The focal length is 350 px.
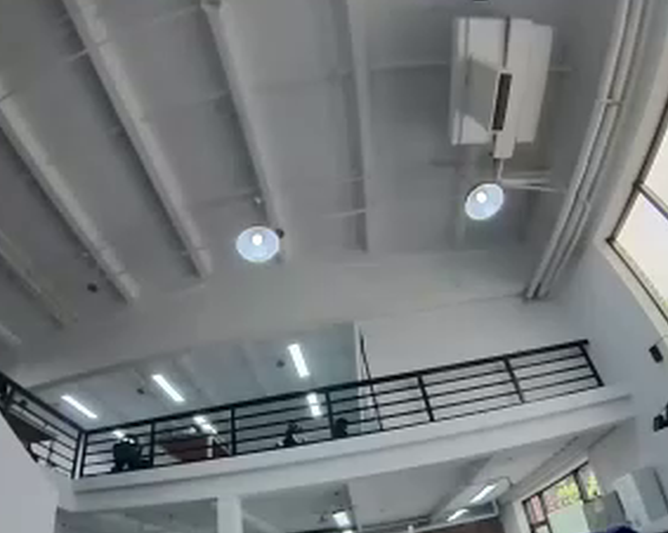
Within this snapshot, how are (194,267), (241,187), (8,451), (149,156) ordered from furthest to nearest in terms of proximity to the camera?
1. (194,267)
2. (241,187)
3. (149,156)
4. (8,451)

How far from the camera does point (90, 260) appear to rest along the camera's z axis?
17.947 ft

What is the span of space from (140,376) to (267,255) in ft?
13.562

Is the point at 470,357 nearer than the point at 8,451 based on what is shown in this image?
No

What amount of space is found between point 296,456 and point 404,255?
3.858 m

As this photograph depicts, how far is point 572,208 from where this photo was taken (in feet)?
15.186

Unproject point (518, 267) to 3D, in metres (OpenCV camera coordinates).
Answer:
(3.143, -0.106, 5.987)

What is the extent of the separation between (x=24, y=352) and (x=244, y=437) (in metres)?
5.192

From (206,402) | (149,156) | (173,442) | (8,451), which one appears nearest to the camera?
(8,451)

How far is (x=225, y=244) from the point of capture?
6059 millimetres

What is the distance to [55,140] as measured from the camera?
172.86 inches

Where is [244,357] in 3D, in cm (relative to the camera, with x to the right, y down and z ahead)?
(-170.8, 167.6, 648.5)

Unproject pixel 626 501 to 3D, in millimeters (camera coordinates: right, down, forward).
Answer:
(4033, 2728, 3337)

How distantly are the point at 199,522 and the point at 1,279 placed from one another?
575.8cm

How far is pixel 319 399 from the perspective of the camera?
189.92 inches

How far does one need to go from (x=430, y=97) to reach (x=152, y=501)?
637.8 cm

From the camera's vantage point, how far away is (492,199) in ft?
15.045

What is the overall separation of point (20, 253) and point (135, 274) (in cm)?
207.6

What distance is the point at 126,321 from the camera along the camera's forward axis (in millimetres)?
5815

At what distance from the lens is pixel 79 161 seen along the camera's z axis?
183.79 inches

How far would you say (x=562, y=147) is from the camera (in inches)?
187.29

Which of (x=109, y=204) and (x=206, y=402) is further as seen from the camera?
(x=206, y=402)

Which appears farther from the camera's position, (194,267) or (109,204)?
(194,267)
